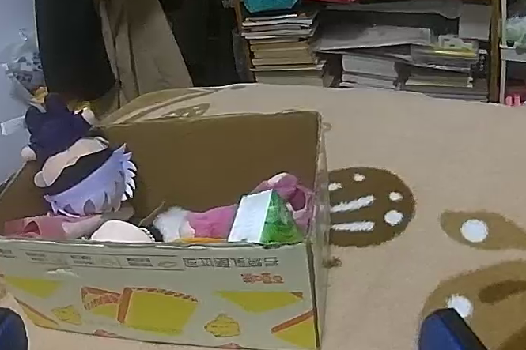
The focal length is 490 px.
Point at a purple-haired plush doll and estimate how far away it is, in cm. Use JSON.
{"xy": [86, 175], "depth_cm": 39.8}
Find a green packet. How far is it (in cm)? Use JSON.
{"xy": [262, 222], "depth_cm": 29.1}
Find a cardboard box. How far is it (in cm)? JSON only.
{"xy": [235, 297], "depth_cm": 30.0}
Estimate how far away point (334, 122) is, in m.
0.583
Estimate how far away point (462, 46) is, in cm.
112.5
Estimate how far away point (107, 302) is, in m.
0.333
